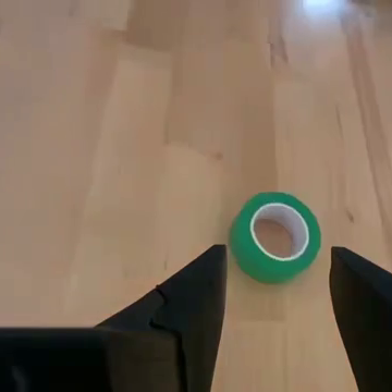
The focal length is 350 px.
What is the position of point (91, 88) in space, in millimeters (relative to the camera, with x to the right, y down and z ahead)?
(-82, -86, 297)

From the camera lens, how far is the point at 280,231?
264 millimetres

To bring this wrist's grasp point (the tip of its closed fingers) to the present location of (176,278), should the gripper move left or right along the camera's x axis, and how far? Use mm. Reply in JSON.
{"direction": "left", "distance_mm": 29}

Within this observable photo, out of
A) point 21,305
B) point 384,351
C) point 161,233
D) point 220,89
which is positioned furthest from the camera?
point 220,89

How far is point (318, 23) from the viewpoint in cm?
39.4

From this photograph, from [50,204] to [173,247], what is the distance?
0.086 m

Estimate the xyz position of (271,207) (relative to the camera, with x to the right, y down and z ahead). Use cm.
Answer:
(5.5, 0.8, 24.8)

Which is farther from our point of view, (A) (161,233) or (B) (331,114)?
(B) (331,114)

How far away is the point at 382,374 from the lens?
0.222 ft

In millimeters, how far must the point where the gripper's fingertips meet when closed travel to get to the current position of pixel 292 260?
130

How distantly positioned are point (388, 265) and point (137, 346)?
0.914 feet

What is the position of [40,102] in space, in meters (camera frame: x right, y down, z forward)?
(-0.115, -0.070, 0.284)

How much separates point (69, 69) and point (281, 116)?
7.23 inches

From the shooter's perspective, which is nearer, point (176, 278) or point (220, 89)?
point (176, 278)

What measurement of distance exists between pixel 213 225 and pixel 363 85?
0.240 meters

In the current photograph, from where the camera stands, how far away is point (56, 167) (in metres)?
0.261

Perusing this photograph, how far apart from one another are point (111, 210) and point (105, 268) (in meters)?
0.041

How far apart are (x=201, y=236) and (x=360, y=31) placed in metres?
0.333

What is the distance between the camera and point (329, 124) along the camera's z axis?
324mm

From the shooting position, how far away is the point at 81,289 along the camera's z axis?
0.743 ft

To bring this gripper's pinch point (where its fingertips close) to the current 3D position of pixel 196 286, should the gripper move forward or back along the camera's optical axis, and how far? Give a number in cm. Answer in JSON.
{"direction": "back", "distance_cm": 3.1}

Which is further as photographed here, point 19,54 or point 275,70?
point 275,70

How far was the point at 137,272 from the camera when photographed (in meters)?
0.236

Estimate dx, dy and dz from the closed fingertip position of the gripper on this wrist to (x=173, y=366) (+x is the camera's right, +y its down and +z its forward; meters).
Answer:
(-0.029, 0.007, -0.050)

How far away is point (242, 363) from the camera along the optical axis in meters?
0.219

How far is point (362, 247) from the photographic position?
26.9 cm

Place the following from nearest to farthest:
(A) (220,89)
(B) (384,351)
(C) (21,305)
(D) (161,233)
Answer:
(B) (384,351)
(C) (21,305)
(D) (161,233)
(A) (220,89)
